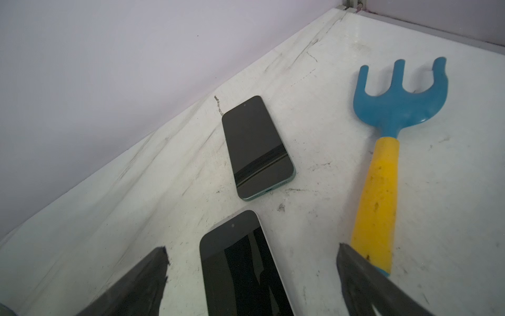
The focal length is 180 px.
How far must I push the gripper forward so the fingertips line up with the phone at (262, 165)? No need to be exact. 12 centimetres
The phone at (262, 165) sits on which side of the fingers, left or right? right
